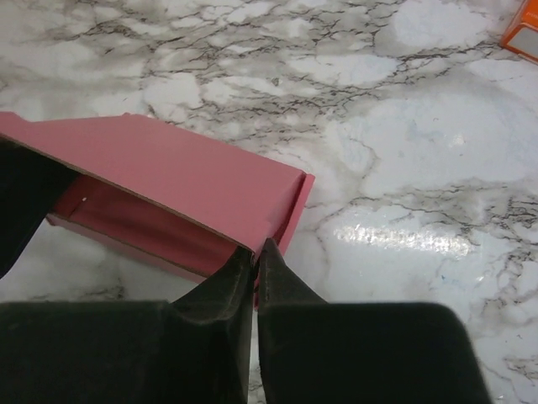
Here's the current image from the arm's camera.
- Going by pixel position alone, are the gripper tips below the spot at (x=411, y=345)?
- No.
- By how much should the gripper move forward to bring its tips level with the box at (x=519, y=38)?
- 14 cm.
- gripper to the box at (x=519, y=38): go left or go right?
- Right.
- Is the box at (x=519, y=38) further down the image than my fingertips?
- No.
